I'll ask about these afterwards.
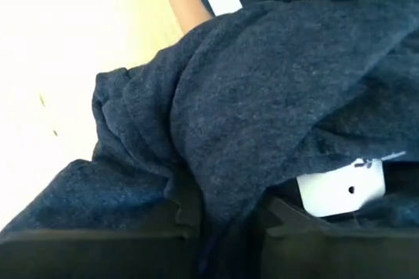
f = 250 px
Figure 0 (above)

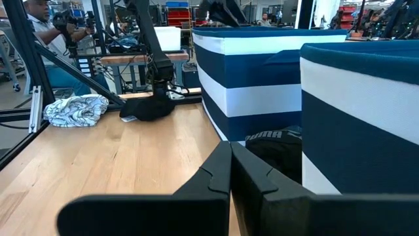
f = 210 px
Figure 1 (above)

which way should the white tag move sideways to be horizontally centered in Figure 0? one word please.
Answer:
left
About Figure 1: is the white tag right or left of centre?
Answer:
left
